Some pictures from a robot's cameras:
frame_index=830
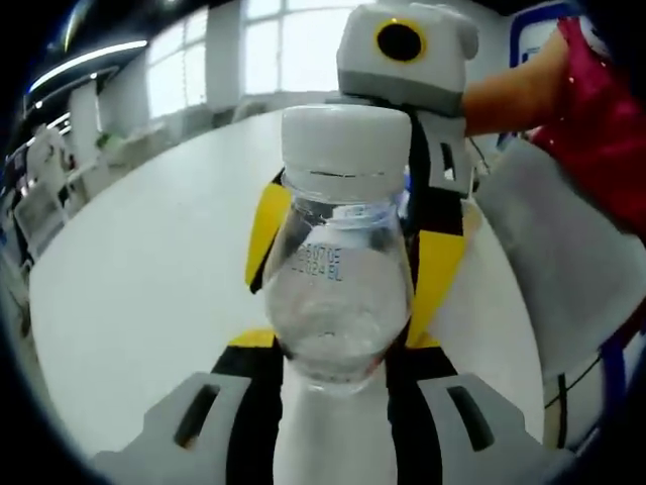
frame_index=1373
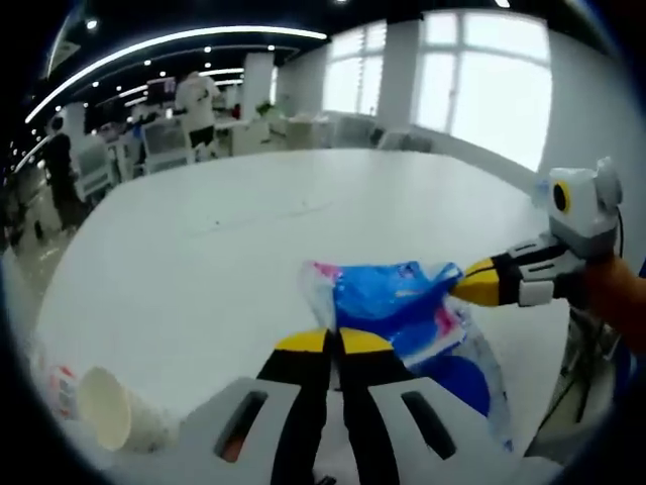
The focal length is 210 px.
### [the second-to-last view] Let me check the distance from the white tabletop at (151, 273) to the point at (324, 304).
28.2 cm.

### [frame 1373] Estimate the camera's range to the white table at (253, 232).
36.9 cm.

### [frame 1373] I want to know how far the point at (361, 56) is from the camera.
263.5 cm.

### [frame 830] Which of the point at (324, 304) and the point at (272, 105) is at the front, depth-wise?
The point at (324, 304).

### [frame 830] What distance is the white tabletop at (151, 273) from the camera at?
21.0 cm.

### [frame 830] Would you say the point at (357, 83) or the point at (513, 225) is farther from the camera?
The point at (513, 225).

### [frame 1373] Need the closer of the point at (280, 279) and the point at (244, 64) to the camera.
The point at (280, 279).

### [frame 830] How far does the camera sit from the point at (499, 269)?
24.3 cm.

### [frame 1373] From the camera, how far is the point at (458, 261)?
34.6 cm.

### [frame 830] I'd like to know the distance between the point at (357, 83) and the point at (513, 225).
37.8 cm.

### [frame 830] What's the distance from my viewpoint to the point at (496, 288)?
21.6 cm.

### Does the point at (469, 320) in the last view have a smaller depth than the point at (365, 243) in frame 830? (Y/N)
N.

